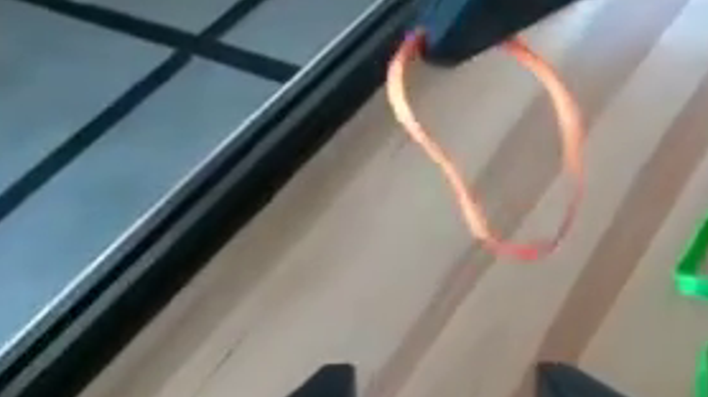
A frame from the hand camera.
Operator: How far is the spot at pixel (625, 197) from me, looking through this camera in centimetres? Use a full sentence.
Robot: Relative to the camera, the spot at pixel (625, 197) sits at a depth of 29.8 cm.
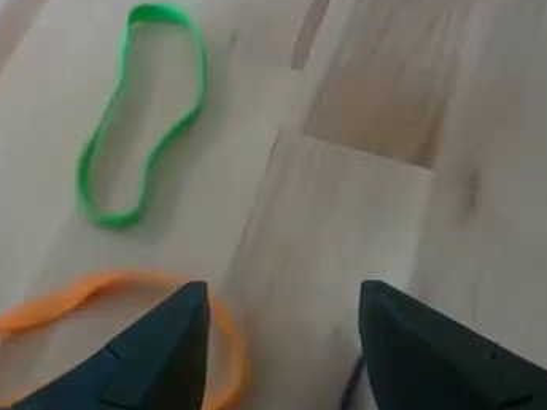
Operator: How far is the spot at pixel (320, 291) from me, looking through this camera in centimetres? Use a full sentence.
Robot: Relative to the camera, the spot at pixel (320, 291) sits at a depth of 12.9 cm.
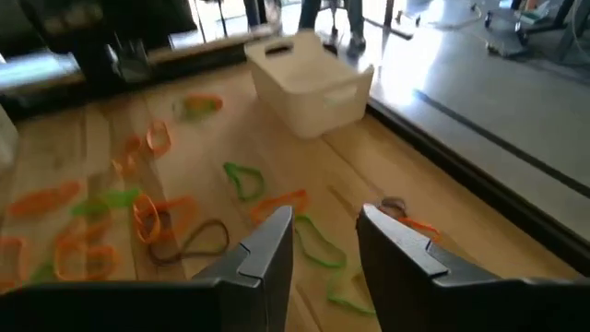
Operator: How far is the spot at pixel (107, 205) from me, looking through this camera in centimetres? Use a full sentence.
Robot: Relative to the camera, the spot at pixel (107, 205) sits at a depth of 35.5 cm.
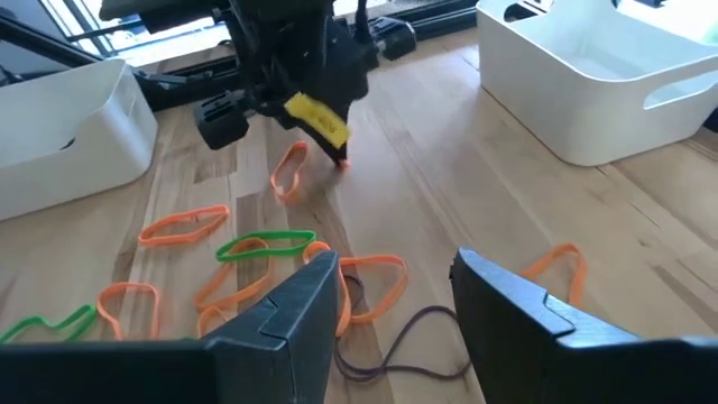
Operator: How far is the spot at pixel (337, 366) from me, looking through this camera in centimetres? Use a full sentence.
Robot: Relative to the camera, the spot at pixel (337, 366) sits at a depth of 21.5 cm.
